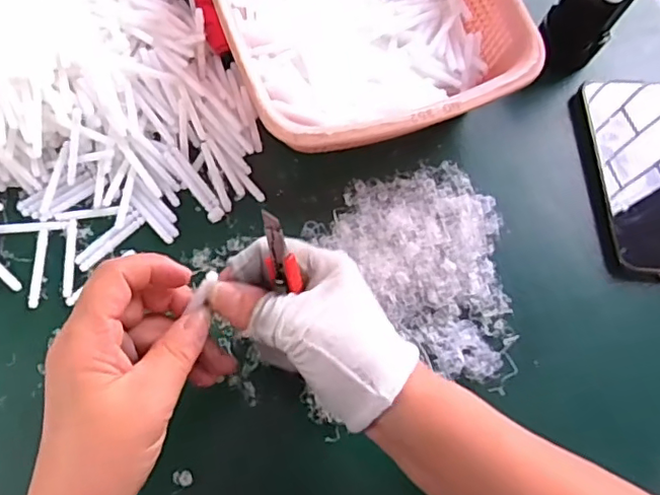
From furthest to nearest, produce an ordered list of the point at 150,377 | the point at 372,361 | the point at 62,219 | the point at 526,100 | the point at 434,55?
the point at 526,100
the point at 434,55
the point at 62,219
the point at 372,361
the point at 150,377

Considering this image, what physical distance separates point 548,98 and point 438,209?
157mm

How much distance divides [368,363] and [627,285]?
24.5 centimetres

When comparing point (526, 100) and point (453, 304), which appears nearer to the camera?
point (453, 304)

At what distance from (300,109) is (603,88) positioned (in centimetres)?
29.8

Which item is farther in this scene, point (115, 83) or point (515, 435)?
point (115, 83)

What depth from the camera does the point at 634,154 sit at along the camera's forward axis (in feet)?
1.581

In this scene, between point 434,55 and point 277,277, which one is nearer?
point 277,277

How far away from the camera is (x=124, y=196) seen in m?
0.421

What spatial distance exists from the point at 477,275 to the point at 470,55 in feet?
0.568

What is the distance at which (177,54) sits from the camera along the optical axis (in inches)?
17.69

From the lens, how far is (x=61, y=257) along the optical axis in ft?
1.326

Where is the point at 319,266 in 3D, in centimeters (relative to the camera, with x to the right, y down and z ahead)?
(-0.7, 1.0, 32.0)

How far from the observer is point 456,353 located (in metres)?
0.404

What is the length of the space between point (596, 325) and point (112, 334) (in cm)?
34.0

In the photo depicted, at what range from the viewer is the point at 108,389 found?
263 mm

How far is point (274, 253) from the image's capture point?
0.305 metres

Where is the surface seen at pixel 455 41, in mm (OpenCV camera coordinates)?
(100, -168, 467)

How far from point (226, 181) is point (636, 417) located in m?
0.327

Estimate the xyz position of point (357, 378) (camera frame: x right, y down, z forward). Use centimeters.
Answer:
(1.2, 6.5, 30.1)

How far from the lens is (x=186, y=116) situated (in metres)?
0.436

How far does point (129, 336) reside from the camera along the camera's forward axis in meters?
0.305

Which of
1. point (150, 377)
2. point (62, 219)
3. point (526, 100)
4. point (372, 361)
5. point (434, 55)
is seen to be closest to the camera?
point (150, 377)
